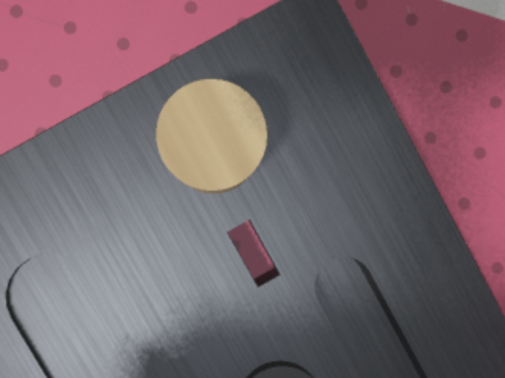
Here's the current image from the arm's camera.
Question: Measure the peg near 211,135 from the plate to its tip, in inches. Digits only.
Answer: 1.7

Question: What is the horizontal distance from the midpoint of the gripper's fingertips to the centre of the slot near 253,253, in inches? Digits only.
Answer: 1.8

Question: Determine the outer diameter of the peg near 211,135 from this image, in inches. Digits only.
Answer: 1.1

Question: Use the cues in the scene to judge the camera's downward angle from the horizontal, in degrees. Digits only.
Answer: 86

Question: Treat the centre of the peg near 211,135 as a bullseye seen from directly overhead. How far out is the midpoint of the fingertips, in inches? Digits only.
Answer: 3.2

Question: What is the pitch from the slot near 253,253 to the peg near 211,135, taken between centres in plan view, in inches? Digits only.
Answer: 1.5

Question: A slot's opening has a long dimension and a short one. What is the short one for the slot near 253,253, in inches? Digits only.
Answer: 0.4

